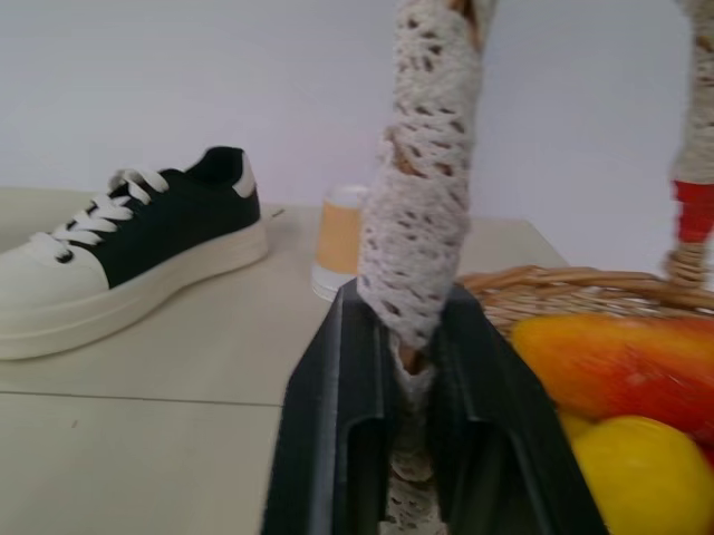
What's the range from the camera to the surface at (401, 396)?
7 centimeters

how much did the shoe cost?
i can't tell the shoe's price from the photo.

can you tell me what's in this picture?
a dark gripper is around a basket handle wrapped in white lacy material, with red and yellow fruit-like items in the basket and a black and white sneaker and a paper cup on the table behind.

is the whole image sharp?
no, it's a bit soft overall, and the nearby stuff like the gripper and the fruit looks blurry.

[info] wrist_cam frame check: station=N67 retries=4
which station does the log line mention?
the log line says station N67.

